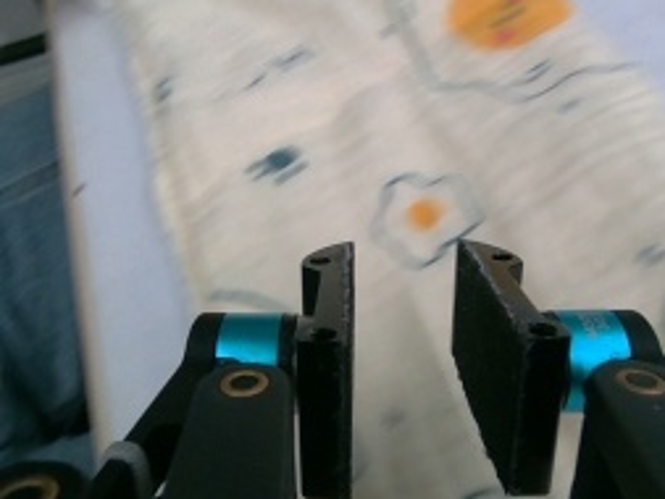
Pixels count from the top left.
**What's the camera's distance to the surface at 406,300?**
The surface at 406,300 sits about 14.5 cm away.

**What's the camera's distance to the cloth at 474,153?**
The cloth at 474,153 sits about 16.9 cm away.

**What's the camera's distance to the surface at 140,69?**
The surface at 140,69 sits about 22.1 cm away.

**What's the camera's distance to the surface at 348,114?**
The surface at 348,114 sits about 18.8 cm away.

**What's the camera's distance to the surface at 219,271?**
The surface at 219,271 sits about 16.3 cm away.

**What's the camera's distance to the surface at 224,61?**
The surface at 224,61 sits about 21.4 cm away.

